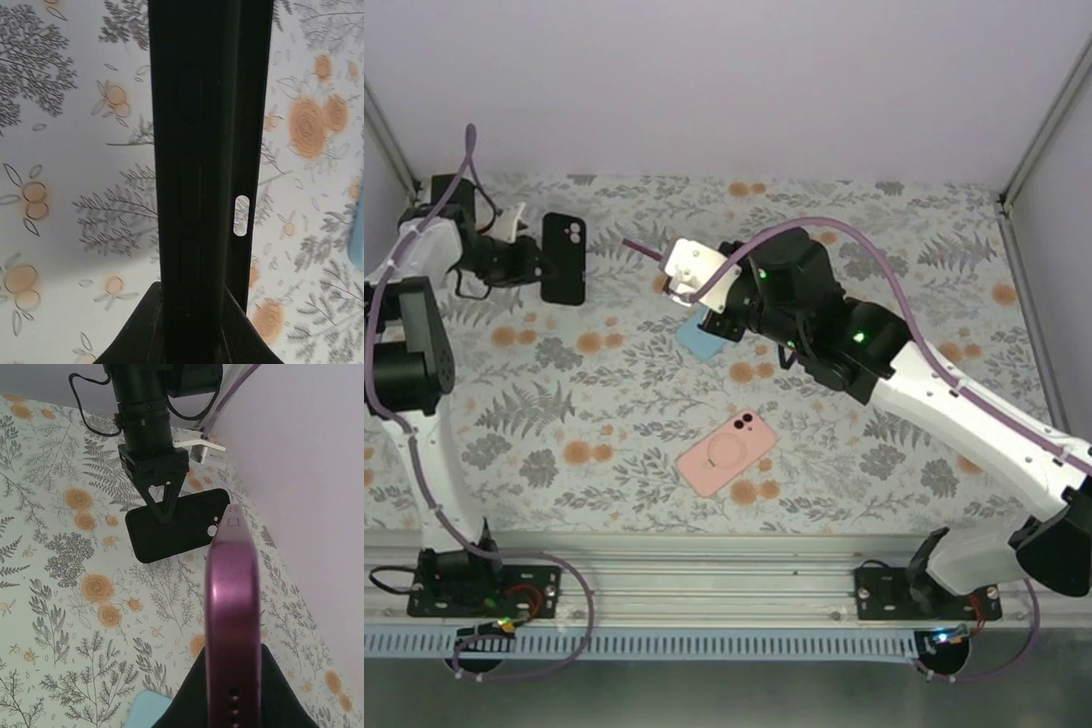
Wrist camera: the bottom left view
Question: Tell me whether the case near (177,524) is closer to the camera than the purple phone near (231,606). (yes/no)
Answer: no

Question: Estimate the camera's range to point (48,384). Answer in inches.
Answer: Point (48,384) has a depth from the camera of 24 in.

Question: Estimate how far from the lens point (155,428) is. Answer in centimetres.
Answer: In this image, the depth of point (155,428) is roughly 38 cm.

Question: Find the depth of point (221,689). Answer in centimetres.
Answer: From the lens, point (221,689) is about 6 cm away.

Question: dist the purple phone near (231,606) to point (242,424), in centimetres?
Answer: Taking depth into account, the purple phone near (231,606) and point (242,424) are 74 cm apart.

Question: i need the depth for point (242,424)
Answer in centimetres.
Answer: The camera sees point (242,424) at a depth of 73 cm.

